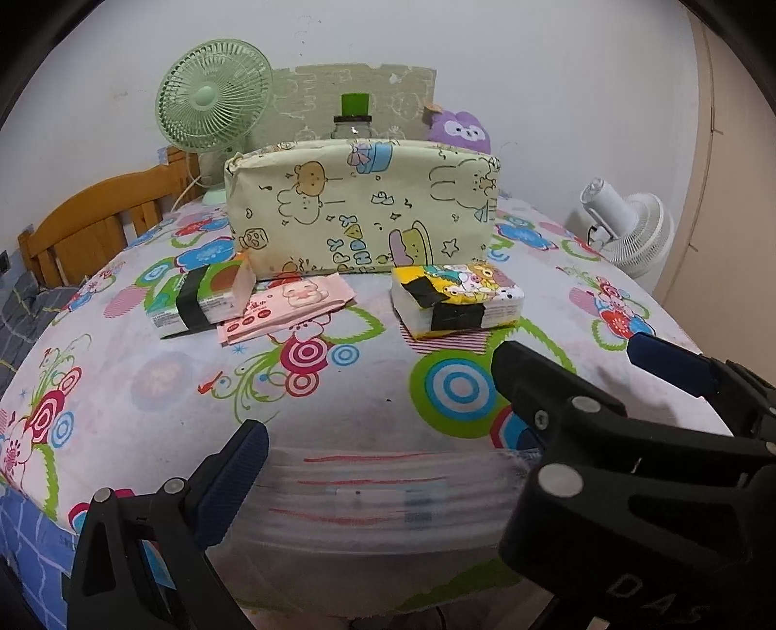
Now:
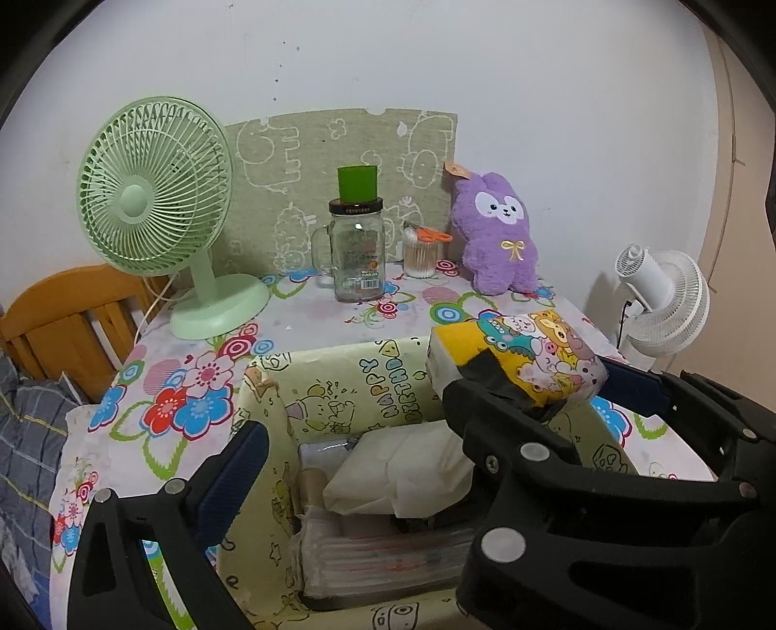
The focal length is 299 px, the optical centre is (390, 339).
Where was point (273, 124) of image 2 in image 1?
[298, 71]
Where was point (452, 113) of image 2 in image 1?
[432, 68]
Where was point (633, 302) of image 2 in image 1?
[598, 227]
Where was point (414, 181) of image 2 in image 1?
[401, 115]
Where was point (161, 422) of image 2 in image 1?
[188, 231]
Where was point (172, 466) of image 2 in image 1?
[191, 242]
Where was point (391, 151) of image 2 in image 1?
[383, 93]
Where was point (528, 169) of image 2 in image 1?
[496, 112]
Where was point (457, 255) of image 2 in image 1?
hidden
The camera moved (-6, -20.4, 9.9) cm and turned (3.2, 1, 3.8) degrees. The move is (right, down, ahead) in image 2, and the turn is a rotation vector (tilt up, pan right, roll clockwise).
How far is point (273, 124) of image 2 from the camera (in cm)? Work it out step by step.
Match in image 1: (298, 71)
Lens distortion: too large to triangulate
Estimated depth ≈ 36.3 cm
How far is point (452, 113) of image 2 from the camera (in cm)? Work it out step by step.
Match in image 1: (432, 68)
Lens distortion: too large to triangulate
Estimated depth ≈ 39.7 cm
